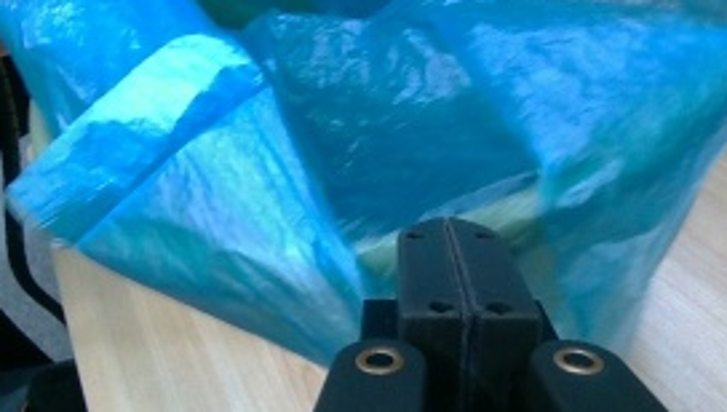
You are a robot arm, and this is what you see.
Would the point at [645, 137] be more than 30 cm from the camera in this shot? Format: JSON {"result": false}
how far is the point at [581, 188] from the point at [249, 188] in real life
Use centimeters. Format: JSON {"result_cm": 7.2}
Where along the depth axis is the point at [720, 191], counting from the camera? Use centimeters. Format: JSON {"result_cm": 31.3}
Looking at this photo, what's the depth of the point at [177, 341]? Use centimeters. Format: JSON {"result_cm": 35.7}
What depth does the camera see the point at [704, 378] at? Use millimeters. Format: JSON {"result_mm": 258}
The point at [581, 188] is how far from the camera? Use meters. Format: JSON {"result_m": 0.124}
